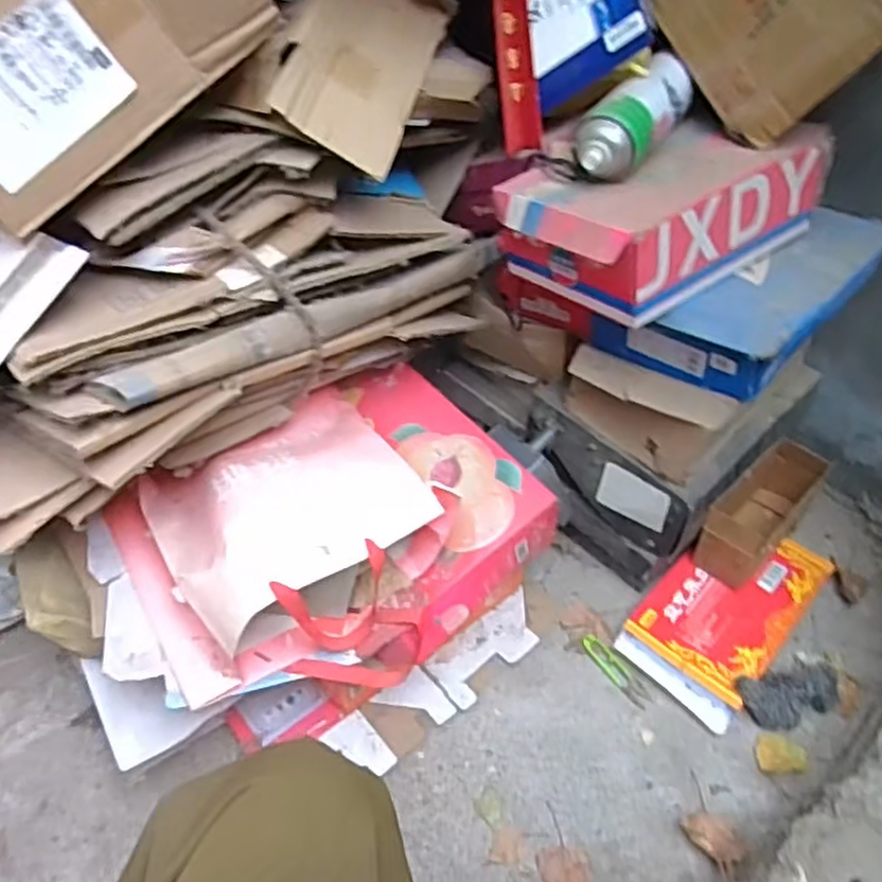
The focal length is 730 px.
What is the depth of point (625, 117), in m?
0.84
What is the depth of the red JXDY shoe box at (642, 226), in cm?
88.6
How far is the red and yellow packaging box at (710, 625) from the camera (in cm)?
105.9
